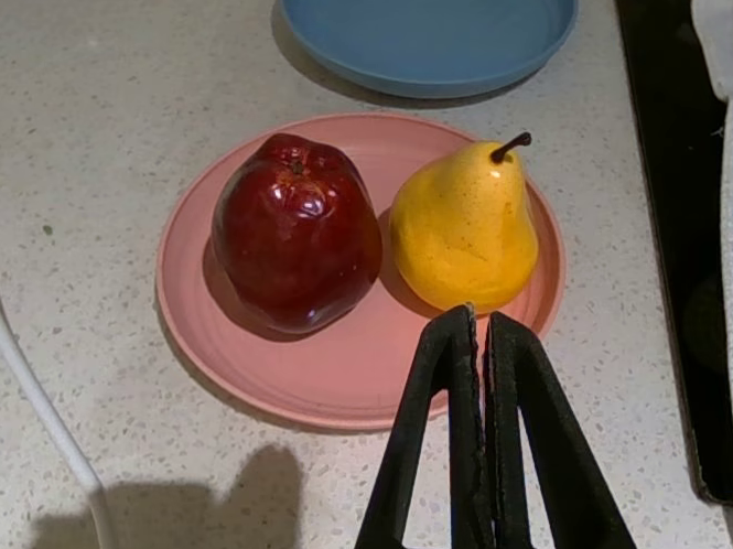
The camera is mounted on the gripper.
Do you know how wide the red apple near (293, 216) is? Roughly is fine.
7 centimetres
How far off is the pink plate from whoever took this picture? Roughly is fine.
34 centimetres
In the actual world, the red apple near (293, 216) is how far from the yellow fruit near (460, 216)? Roughly is fine.
7 centimetres
distance camera the red apple near (293, 216)
Roughly is fine.
28 centimetres
